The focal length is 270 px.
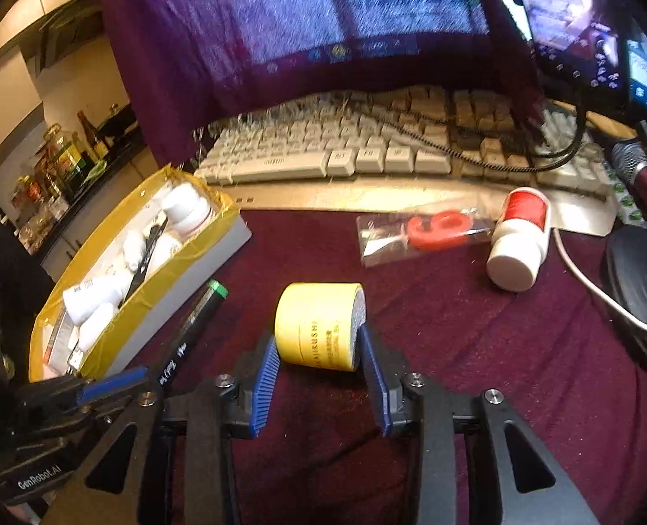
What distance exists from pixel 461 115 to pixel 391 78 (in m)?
0.08

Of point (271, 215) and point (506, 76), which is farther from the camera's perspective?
point (271, 215)

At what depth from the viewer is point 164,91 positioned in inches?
9.56

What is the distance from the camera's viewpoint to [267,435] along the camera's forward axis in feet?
0.36

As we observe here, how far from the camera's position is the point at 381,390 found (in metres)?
0.07

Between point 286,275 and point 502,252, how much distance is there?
0.426 ft

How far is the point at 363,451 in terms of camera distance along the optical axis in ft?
0.31

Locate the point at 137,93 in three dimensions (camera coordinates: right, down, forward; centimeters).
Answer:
(-24.5, -22.4, 23.2)

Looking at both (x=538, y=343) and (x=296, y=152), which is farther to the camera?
(x=296, y=152)

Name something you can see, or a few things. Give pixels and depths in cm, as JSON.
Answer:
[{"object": "box", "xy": [194, 254], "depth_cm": 17.5}, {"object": "yellow jar", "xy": [319, 319], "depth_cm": 10.1}, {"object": "white keyboard", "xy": [375, 159], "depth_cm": 18.9}, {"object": "red-labelled white bottle", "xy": [517, 246], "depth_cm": 10.4}]

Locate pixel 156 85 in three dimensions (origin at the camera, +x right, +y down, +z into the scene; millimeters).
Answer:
(-212, -226, 231)

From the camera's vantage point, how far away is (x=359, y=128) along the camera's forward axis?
21.8 cm

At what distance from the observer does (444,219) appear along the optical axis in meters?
0.15

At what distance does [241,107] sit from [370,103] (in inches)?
6.08

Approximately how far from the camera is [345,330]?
0.10 m

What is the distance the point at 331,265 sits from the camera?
0.17 metres

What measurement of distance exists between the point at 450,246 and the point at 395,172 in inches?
3.20

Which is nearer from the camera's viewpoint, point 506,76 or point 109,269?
point 506,76
